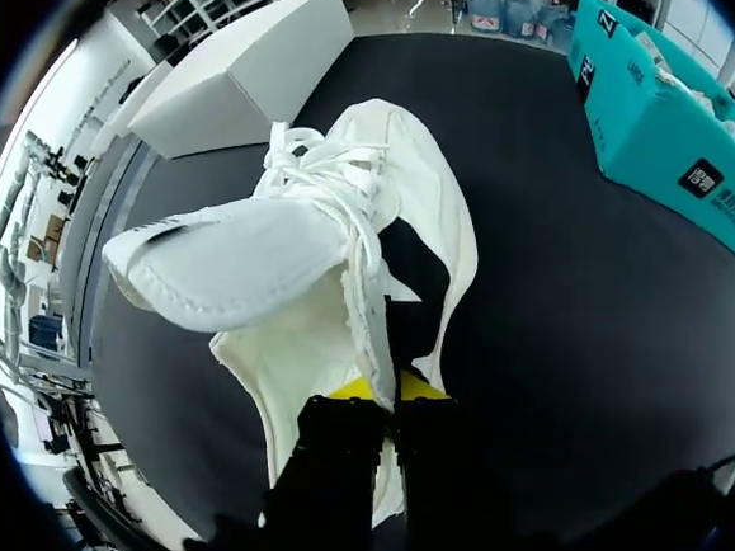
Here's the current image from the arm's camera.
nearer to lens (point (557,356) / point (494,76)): point (557,356)
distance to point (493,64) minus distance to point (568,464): 12.8 cm
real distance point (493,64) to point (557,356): 40.0 cm
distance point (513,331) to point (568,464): 14.9 cm
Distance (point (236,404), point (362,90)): 43.0 cm
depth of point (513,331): 19.3 cm
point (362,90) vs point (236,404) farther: point (362,90)
